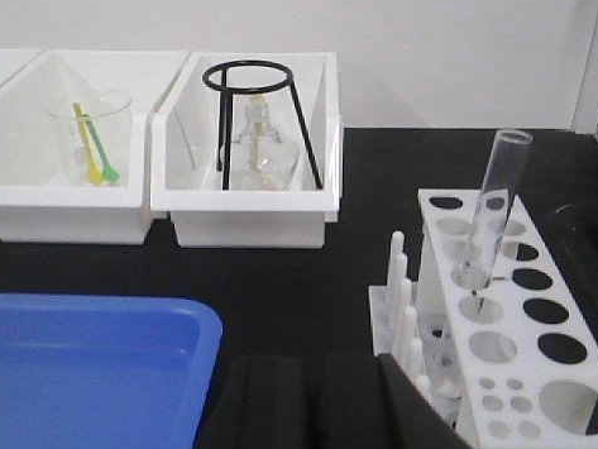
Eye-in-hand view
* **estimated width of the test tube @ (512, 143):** 1.7 centimetres
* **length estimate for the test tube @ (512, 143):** 9.2 centimetres
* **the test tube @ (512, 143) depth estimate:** 31.5 centimetres
